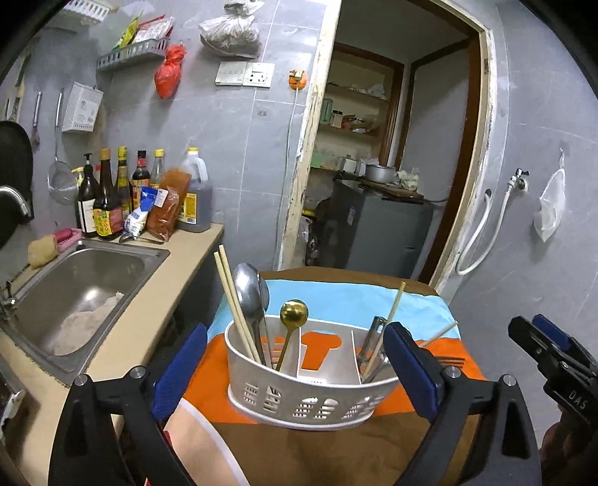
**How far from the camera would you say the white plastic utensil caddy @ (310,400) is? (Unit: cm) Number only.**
18.2

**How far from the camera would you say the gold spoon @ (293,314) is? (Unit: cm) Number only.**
22.5

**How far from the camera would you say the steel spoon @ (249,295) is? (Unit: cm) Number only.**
21.4

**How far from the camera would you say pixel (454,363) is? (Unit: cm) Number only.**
34.5

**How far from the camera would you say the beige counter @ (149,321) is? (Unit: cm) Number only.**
32.5

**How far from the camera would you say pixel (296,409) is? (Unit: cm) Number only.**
19.6

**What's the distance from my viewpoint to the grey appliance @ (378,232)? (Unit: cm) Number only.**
119.1

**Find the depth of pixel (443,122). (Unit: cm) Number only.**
104.4

